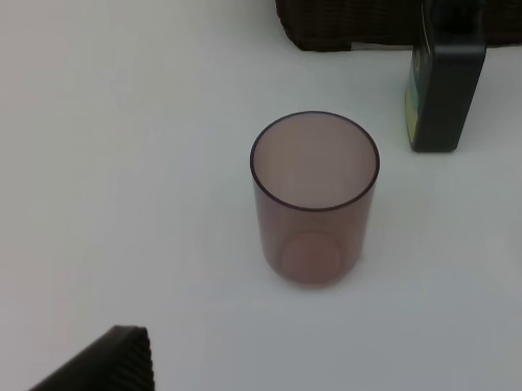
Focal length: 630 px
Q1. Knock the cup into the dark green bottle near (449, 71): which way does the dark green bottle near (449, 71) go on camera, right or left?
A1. right

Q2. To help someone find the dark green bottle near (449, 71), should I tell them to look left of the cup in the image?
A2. no

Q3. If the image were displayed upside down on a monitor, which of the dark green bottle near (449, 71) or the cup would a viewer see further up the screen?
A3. the cup

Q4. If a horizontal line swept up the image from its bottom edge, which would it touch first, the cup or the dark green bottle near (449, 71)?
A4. the cup

